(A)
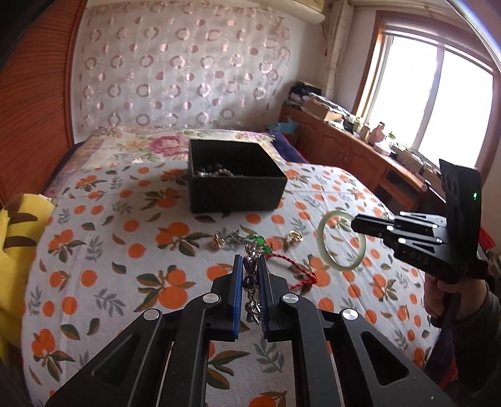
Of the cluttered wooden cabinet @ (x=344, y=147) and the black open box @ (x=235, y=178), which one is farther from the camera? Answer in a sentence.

The cluttered wooden cabinet lies farther out.

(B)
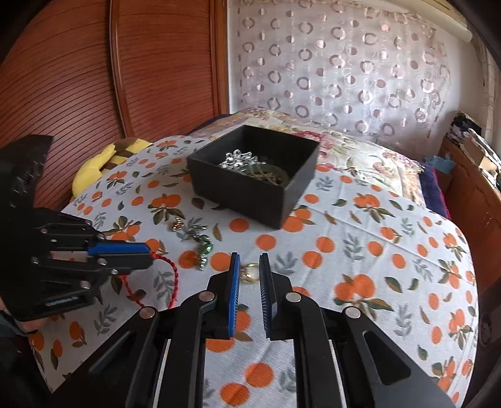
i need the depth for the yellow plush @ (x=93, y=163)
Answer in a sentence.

I'd say 41.9 centimeters.

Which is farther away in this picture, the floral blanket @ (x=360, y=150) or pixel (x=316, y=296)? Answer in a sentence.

It would be the floral blanket @ (x=360, y=150).

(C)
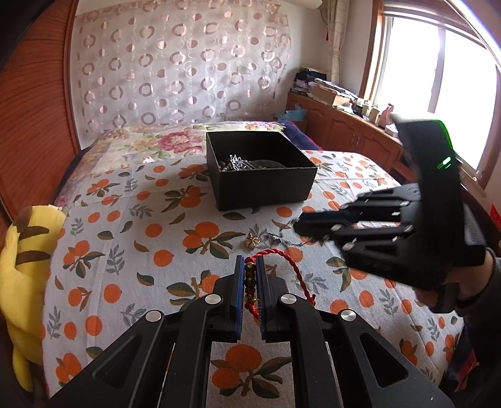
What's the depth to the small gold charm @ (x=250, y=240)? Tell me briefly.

Somewhere near 20.5 centimeters.

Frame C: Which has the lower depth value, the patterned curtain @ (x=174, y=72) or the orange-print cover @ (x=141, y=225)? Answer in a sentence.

It's the orange-print cover.

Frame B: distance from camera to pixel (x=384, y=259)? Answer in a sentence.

It's 16.9 centimeters away.

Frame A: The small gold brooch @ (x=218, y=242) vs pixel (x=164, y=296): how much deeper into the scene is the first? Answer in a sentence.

I'd say 5.8 centimeters.

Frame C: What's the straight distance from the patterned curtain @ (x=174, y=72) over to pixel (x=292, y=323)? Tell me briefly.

About 211.1 centimeters.

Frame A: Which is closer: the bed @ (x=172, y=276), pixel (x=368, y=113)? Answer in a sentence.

I'd say the bed @ (x=172, y=276).

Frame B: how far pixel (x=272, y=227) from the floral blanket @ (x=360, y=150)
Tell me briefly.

105.0 centimeters or so.

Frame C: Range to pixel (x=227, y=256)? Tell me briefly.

18.9 centimeters.

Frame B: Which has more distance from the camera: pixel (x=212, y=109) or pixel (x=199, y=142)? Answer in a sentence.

My answer is pixel (x=212, y=109).

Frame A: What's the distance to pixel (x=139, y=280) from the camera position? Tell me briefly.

About 16.0 centimeters.

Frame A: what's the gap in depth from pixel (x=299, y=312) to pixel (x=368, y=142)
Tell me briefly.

134.2 centimeters behind.

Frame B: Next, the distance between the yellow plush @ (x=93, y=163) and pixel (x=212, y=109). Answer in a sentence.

The distance is about 100.5 centimeters.

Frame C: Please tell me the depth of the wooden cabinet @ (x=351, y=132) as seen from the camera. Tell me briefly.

About 136.4 centimeters from the camera.

